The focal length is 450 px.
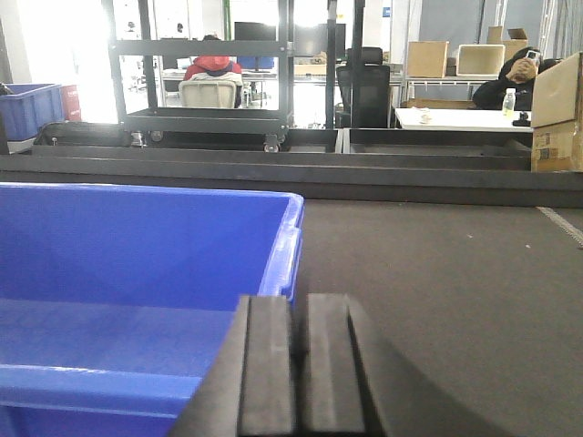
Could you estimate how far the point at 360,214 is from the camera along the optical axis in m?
0.96

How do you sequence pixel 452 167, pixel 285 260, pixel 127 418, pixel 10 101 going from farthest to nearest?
pixel 10 101 → pixel 452 167 → pixel 285 260 → pixel 127 418

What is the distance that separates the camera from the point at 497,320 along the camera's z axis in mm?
586

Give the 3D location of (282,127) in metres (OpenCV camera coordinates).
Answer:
(-0.033, -0.292, 1.707)

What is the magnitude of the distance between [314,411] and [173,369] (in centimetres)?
46.9

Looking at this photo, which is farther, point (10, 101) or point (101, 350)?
point (10, 101)

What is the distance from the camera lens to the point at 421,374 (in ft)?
0.26

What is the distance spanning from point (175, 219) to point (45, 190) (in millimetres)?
170

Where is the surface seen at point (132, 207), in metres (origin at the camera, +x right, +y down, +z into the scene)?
(-0.202, 0.004, 0.574)

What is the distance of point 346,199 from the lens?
104.4cm

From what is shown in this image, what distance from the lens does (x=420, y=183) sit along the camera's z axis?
1007 mm

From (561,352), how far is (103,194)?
582mm

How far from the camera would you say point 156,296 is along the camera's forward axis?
612 mm

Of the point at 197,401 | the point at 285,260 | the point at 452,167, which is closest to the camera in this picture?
the point at 197,401

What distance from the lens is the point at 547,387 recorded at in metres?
0.47

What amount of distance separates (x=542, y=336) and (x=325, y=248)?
0.36m

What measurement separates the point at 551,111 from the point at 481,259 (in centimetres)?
54.2

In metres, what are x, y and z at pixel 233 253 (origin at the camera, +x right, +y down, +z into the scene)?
(-0.074, 0.064, 0.578)

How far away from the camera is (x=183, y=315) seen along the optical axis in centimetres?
59.8

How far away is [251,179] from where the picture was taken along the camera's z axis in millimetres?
1047

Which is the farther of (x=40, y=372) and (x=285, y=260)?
(x=285, y=260)

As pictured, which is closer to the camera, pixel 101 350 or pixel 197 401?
pixel 197 401

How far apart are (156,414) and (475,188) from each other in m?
0.90
